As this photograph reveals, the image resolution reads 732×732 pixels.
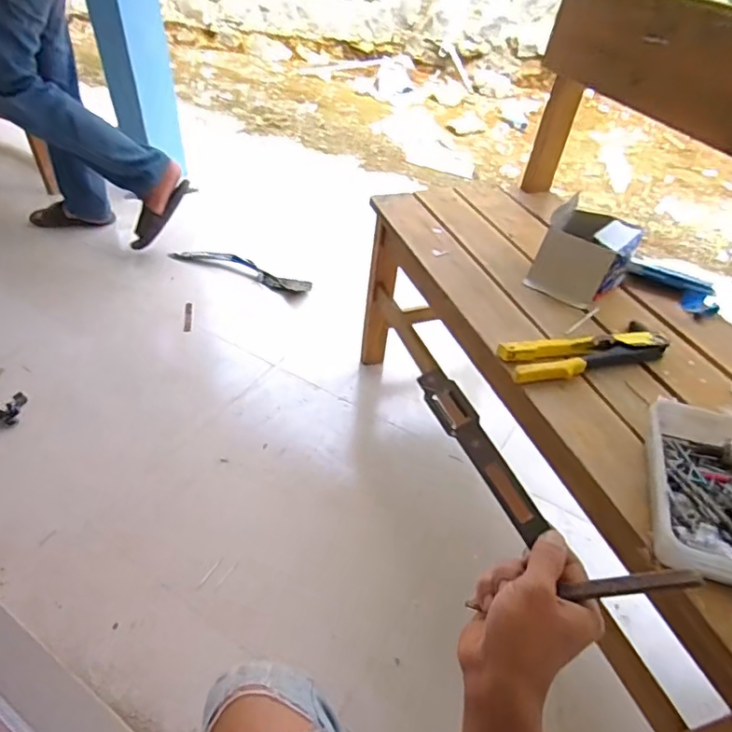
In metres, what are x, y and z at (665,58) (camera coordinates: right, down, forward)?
(0.457, -0.470, 0.916)

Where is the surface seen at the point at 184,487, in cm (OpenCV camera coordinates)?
(-38.9, 25.9, 107.4)

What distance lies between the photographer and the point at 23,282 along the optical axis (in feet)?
5.317

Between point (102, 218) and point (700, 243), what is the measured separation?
2361 mm

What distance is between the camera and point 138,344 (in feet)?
4.657

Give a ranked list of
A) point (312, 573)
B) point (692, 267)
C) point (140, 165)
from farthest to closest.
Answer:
point (692, 267) > point (140, 165) > point (312, 573)

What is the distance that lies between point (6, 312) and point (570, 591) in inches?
64.93

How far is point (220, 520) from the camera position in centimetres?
103.0

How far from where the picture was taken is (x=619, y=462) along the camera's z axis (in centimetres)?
67.1

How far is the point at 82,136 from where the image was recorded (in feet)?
5.001

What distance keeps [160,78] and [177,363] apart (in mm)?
1218

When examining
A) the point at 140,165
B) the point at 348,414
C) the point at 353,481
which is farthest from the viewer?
the point at 140,165

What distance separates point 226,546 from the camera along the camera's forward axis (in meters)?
0.995

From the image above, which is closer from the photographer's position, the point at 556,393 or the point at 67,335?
the point at 556,393

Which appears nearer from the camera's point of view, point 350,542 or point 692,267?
point 350,542

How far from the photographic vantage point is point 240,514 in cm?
104.9

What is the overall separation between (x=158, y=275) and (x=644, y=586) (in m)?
1.628

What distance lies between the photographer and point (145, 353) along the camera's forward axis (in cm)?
139.6

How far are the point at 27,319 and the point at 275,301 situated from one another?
0.719m

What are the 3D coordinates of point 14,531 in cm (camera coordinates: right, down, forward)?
(-68.8, 32.3, 94.8)

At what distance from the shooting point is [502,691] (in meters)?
0.340

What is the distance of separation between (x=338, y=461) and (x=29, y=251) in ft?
4.449

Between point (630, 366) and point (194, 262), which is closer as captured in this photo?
point (630, 366)
